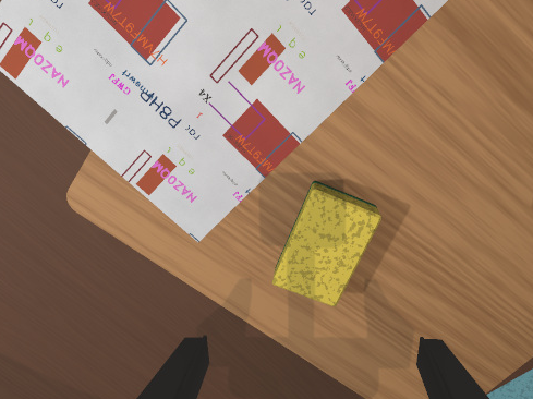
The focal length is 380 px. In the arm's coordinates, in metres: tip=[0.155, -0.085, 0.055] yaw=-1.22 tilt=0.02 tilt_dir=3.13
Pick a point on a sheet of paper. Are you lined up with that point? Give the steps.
Sheet of paper: pixel (204, 63)
Where the gripper would land: (313, 213)
Offset right in the image ~ -0.080 m
Offset up in the image ~ 0.104 m
Image right, in the arm's axes = (cos(yaw), sin(yaw)) = (cos(-1.22), sin(-1.22)) = (0.344, -0.939)
Image up, in the arm's axes = (-sin(yaw), cos(yaw)) = (0.939, 0.344)
Move = offset right * image right + offset up * image up = -0.080 * (0.344, -0.939) + 0.104 * (0.939, 0.344) = (0.070, 0.111) m
Target = tip + move = (0.155, -0.085) + (0.070, 0.111) = (0.225, 0.026) m
Distance to move = sqrt(0.070**2 + 0.111**2) = 0.131 m
Lined up (within 0.02 m)? 0.131 >= 0.02, so no
